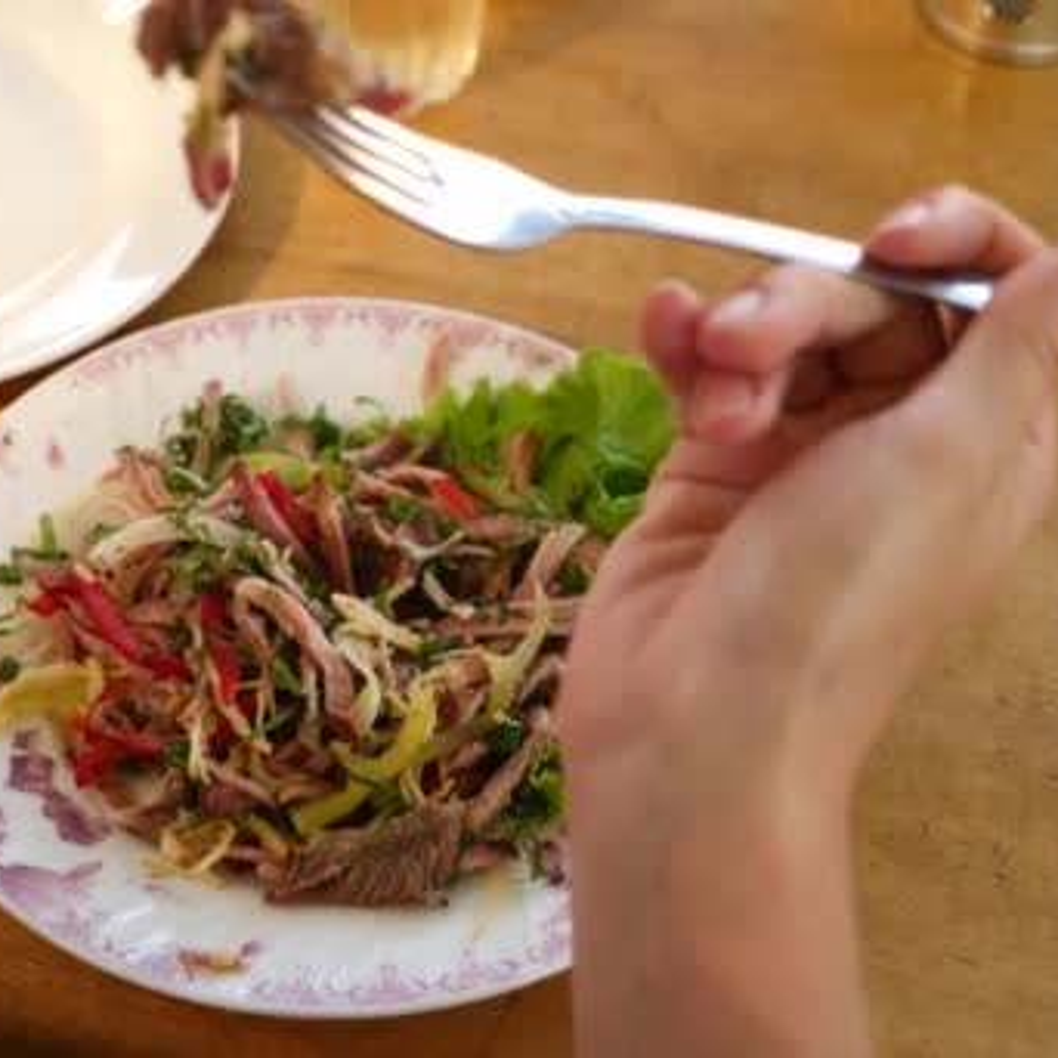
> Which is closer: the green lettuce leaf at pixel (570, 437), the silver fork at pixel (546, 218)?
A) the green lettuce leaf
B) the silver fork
B
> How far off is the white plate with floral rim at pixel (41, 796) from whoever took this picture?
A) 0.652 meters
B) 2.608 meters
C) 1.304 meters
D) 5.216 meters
A
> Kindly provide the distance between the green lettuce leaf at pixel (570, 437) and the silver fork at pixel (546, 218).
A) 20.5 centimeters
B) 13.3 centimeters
B
